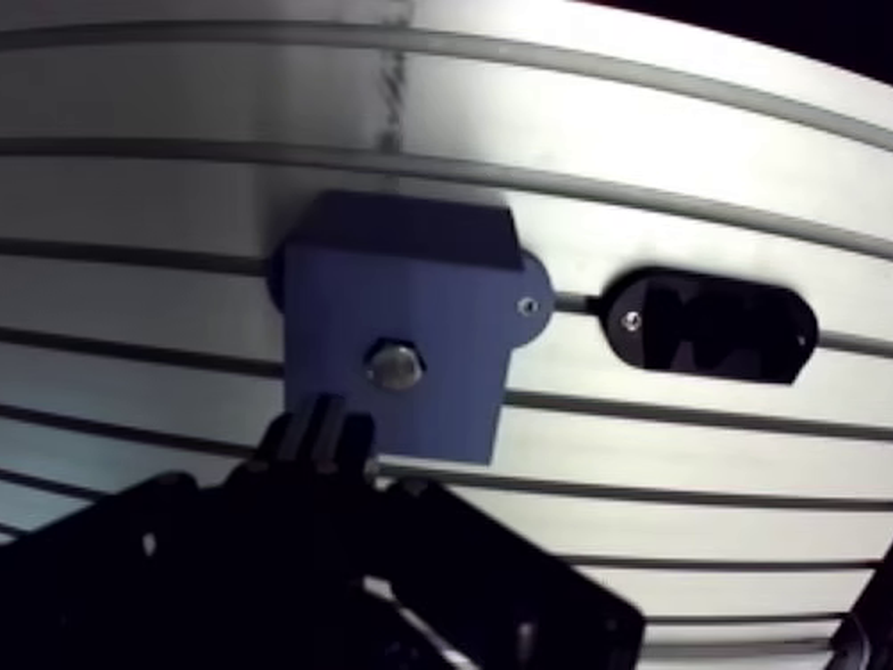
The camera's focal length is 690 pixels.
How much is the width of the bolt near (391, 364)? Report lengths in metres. Around 0.02 metres.
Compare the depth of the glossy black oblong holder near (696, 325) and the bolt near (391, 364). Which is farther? The glossy black oblong holder.
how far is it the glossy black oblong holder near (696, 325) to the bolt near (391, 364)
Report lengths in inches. Around 5 inches.
